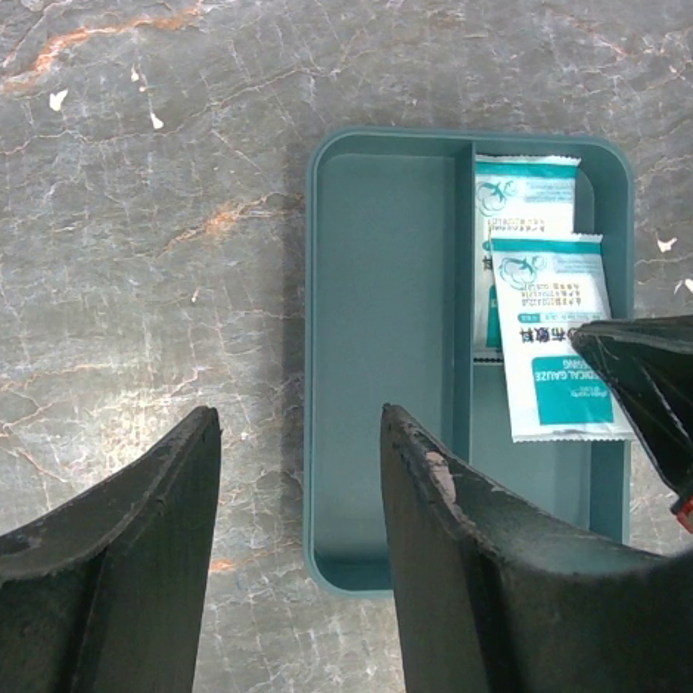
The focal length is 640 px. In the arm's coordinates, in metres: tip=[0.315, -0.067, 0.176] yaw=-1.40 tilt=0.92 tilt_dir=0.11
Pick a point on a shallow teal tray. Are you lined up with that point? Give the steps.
Shallow teal tray: pixel (389, 185)
Spot straight below the gripper: (272, 389)
Offset right in the picture ~ 0.058 m
Offset up in the picture ~ 0.101 m
Picture right, in the arm's axes = (cos(yaw), sin(yaw)) = (cos(-1.40), sin(-1.40)) = (0.170, -0.985)
Picture up, in the arm's axes = (-sin(yaw), cos(yaw)) = (0.985, 0.170)
Move = offset right * picture right + offset up * picture up = 0.058 * (0.170, -0.985) + 0.101 * (0.985, 0.170) = (0.109, -0.040) m
New position = tip + move = (0.315, -0.067) + (0.109, -0.040) = (0.424, -0.107) m
Length of the move = sqrt(0.109**2 + (-0.040)**2) = 0.116 m
Lined up (within 0.02 m)? 0.116 >= 0.02, so no
